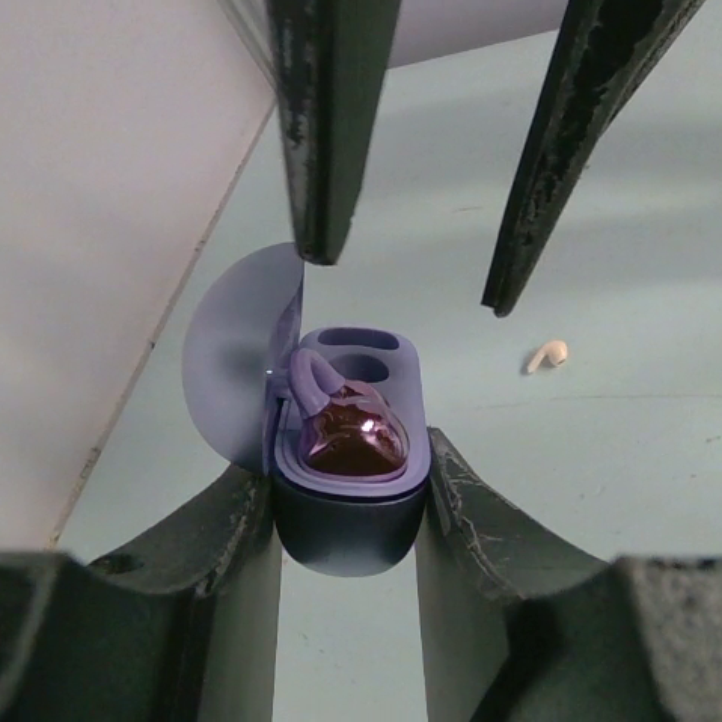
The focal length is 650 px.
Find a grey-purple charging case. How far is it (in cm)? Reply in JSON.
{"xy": [348, 519], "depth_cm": 10.5}
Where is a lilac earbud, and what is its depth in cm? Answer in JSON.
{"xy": [353, 439], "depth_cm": 10.6}
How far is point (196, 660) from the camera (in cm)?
6.6
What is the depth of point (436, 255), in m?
0.57
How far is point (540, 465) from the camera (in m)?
0.43
